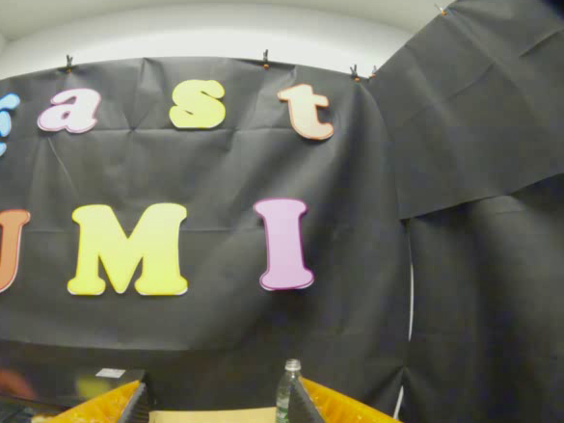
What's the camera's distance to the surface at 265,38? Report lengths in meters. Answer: Maybe 1.19 meters.
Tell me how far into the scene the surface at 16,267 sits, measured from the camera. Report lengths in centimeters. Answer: Roughly 64 centimeters from the viewpoint.
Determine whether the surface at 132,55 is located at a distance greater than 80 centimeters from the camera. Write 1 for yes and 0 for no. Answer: 1
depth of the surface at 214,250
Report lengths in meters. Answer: It's about 0.82 meters away.
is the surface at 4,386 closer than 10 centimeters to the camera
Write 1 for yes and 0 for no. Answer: 0
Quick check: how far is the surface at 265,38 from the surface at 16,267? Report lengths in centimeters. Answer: Just about 140 centimeters.
